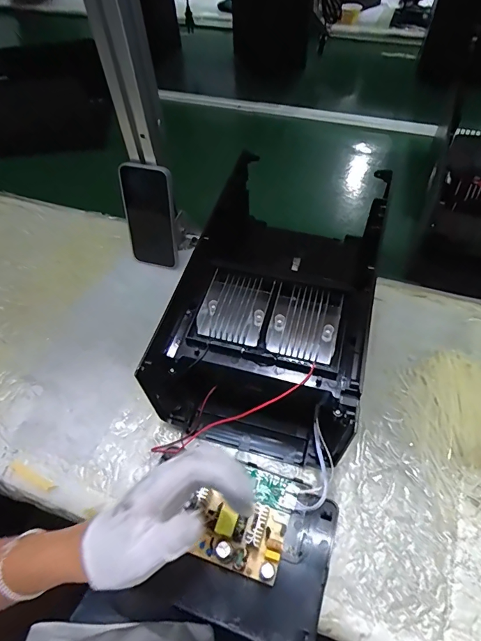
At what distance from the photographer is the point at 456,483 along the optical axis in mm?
405

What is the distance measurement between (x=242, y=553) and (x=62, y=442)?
0.799ft

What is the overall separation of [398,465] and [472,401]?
114mm

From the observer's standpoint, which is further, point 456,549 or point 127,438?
point 127,438

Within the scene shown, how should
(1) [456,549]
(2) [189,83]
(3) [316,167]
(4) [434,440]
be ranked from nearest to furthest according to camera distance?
(1) [456,549], (4) [434,440], (3) [316,167], (2) [189,83]

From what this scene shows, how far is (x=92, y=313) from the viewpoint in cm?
55.1

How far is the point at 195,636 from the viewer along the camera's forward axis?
469mm

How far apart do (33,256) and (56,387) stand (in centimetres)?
27.6

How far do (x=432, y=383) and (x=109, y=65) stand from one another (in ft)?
1.69

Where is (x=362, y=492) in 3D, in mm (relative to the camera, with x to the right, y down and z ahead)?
(127, 178, 407)

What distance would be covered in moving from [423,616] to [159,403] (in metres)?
0.31

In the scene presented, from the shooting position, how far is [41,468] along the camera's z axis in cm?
43.8

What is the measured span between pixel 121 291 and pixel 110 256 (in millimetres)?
80

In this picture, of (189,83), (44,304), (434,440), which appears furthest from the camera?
(189,83)

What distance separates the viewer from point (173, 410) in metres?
0.45

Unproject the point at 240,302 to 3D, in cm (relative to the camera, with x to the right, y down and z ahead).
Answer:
(0.0, -1.9, 41.5)

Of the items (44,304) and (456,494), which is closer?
(456,494)

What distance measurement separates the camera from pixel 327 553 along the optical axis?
36.4 centimetres

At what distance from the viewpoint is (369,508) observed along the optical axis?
39.8 cm

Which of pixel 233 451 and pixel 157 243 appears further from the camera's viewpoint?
pixel 157 243

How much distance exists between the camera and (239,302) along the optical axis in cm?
41.5

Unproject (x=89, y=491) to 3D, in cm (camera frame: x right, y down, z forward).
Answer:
(-16.2, 18.4, 42.3)

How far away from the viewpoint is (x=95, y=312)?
55.0cm
